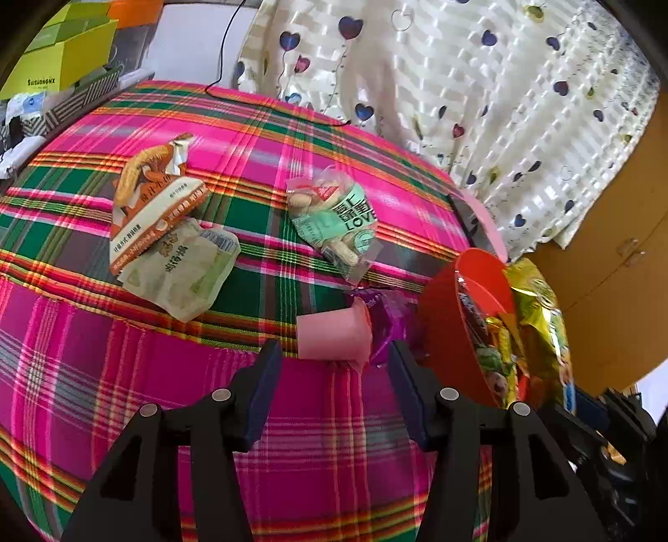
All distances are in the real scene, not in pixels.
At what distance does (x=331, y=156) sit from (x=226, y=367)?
315 mm

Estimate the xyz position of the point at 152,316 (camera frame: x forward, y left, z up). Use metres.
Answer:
(0.127, 0.110, -0.022)

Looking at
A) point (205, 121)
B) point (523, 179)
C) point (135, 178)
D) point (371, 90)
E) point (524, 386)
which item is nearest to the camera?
point (135, 178)

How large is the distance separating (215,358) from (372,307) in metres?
0.106

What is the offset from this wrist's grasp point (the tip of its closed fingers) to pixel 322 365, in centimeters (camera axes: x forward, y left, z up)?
(3.1, 0.6, -2.1)

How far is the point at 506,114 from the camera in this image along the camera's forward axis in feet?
1.574

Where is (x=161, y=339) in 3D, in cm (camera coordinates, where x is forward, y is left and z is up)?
(12.4, 10.0, -3.5)

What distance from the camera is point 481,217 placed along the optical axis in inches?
26.22

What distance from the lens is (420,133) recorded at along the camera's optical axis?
53.5 cm

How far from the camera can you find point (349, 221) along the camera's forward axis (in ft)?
0.658

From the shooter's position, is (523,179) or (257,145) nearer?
(257,145)

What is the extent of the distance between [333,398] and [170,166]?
199mm

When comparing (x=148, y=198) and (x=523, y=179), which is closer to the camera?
(x=148, y=198)

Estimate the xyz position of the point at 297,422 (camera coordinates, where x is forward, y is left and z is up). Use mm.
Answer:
(133, 20, -84)

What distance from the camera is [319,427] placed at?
0.448 feet

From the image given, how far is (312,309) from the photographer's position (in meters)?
0.183

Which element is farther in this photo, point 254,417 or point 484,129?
point 484,129

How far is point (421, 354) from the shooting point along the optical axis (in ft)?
0.600

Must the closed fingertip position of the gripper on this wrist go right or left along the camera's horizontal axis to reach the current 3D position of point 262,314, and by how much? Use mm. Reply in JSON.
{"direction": "left", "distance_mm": 46}

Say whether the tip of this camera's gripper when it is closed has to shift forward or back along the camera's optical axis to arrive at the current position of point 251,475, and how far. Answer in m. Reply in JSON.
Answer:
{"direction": "back", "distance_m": 0.027}

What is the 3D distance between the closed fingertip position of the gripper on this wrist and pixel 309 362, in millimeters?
37

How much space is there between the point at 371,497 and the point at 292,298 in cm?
15.0

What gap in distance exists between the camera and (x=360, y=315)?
148 mm

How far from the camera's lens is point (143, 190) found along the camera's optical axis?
0.119m

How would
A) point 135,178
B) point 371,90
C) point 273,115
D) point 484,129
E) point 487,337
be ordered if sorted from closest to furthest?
point 135,178 → point 487,337 → point 273,115 → point 371,90 → point 484,129

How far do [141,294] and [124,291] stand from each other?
0.077ft

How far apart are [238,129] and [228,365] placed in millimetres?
304
